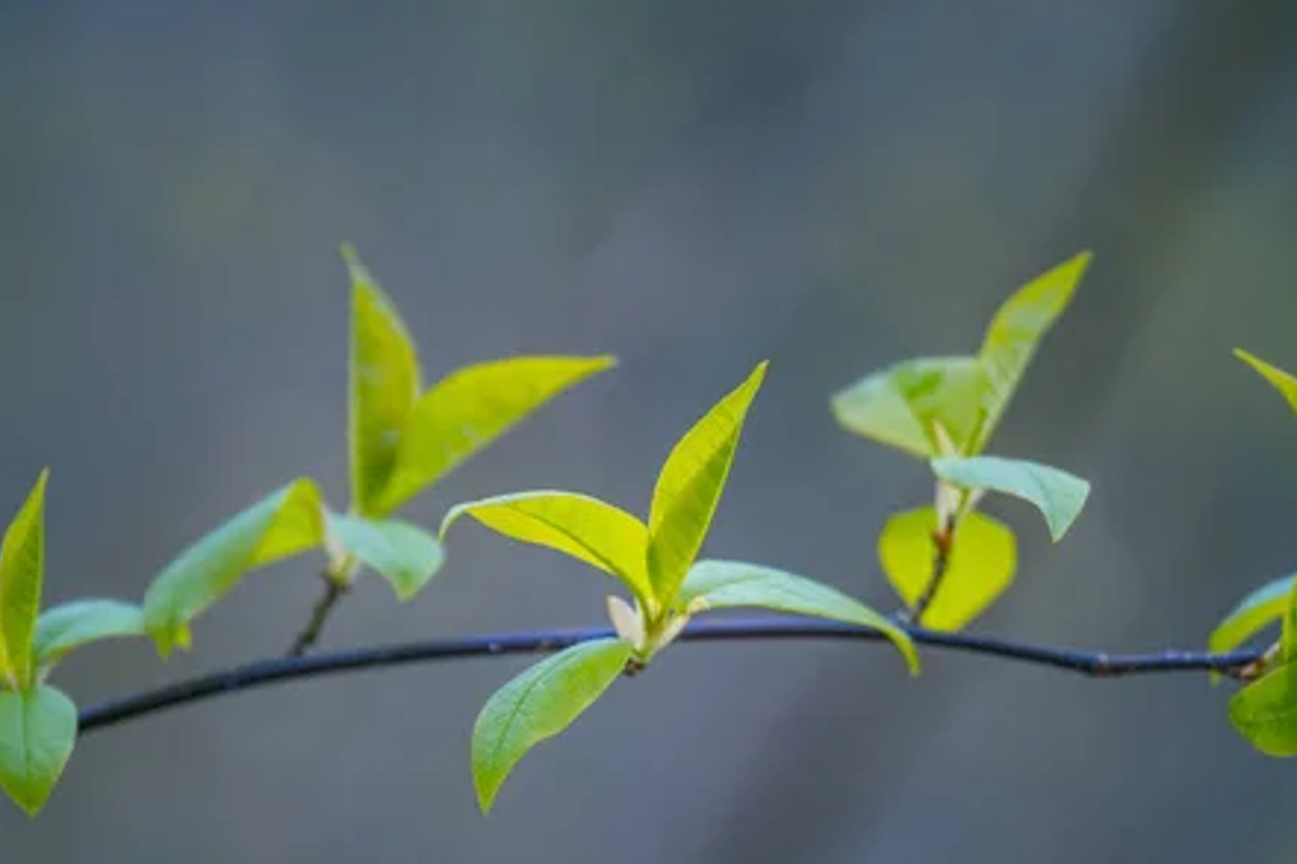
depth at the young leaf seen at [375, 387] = 25.4 cm
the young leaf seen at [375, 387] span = 3.3 cm
